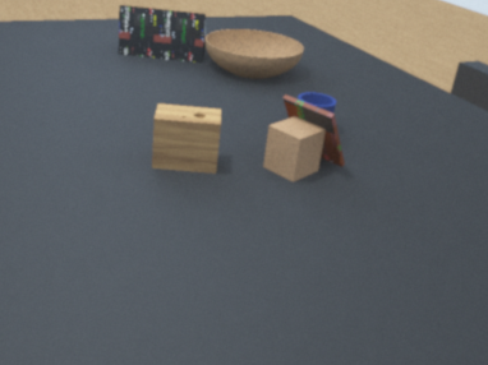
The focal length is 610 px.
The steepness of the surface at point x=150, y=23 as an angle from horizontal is 90 deg.
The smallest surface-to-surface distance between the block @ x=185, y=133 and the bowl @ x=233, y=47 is 10 inches.
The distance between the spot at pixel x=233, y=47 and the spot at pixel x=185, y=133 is 16 inches.
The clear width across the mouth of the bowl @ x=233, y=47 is 6 inches.
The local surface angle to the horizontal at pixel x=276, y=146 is 90 deg.
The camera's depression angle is 28 deg.
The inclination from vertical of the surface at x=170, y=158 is 0 deg.
